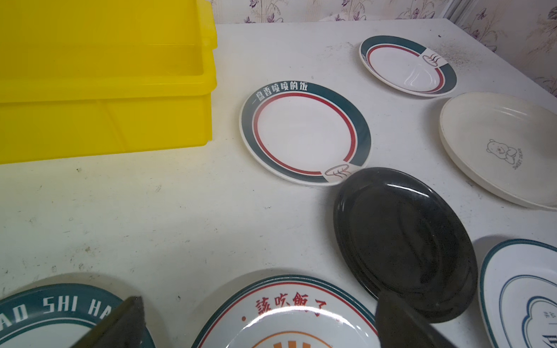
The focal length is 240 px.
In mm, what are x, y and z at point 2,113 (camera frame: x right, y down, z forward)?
(-236, -49, 186)

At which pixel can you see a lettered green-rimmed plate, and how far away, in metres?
(18, 330), 0.164 metres

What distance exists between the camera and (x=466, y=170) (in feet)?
1.119

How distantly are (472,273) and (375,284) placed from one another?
0.347 feet

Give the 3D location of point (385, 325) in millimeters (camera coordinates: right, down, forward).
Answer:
(40, 53, 93)

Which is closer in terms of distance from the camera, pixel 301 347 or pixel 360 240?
pixel 301 347

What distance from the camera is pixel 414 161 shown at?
34.7cm

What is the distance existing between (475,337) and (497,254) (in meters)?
0.085

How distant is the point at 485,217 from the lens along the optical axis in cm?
31.6

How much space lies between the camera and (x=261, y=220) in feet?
0.843

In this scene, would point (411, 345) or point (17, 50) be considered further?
point (17, 50)

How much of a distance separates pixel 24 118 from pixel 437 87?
579 millimetres

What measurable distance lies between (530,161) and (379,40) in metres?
0.316

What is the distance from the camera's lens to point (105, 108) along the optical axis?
0.206 m

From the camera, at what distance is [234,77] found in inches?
15.12

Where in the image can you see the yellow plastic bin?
[65, 72]

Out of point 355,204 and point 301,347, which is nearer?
point 301,347

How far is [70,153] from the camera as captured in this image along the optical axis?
0.801 ft

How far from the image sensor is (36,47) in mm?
334
